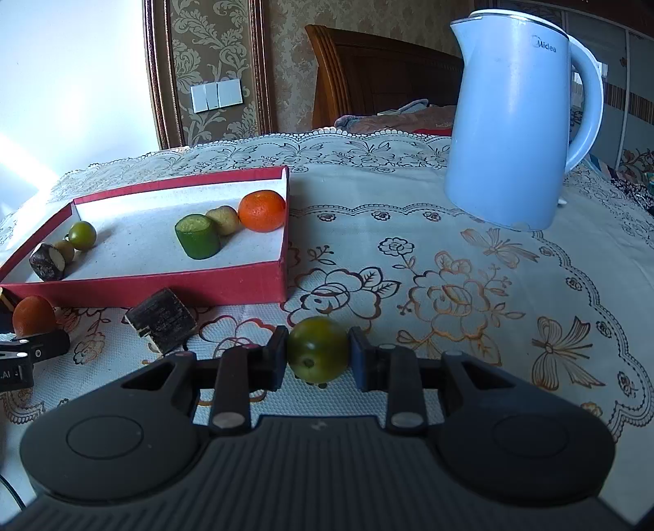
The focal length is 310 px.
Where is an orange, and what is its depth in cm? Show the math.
Location: (262, 209)
Opposite edges: (238, 211), (285, 211)
Size in pixels = 285 - 238 = 47 px
Real size ≈ 4.2 cm
Depth = focal length · real size / size in pixels = 310 · 4.2 / 47 = 27.7 cm
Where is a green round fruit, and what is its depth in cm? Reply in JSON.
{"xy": [316, 347], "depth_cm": 12.4}
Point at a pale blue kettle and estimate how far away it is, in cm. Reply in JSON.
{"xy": [511, 155], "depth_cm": 24.5}
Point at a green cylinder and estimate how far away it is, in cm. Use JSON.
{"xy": [198, 238], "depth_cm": 23.1}
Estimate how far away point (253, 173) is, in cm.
32.9
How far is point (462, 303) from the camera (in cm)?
19.1
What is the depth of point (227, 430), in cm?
5.3
